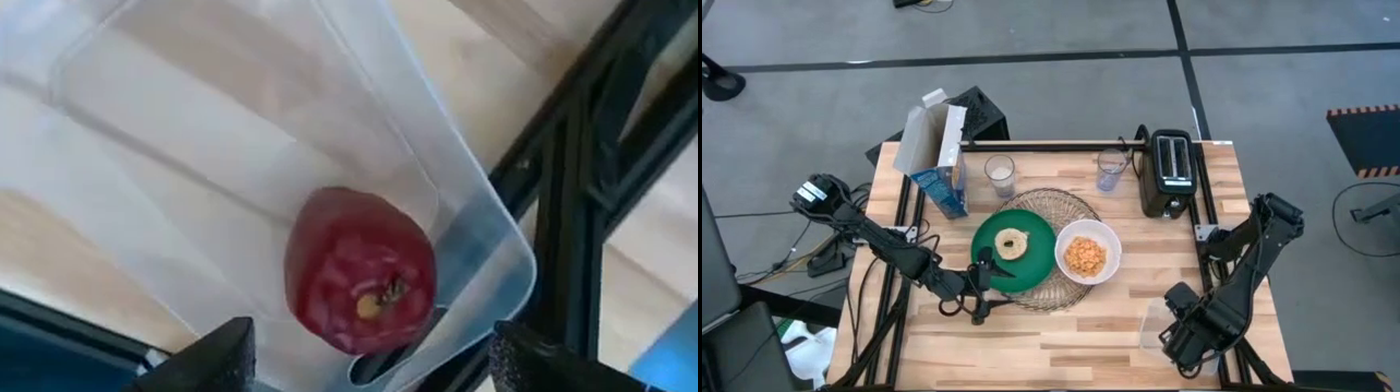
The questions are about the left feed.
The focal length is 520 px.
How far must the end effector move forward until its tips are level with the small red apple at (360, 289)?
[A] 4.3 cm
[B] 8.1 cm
B
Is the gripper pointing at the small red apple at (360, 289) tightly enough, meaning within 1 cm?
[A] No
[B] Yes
A
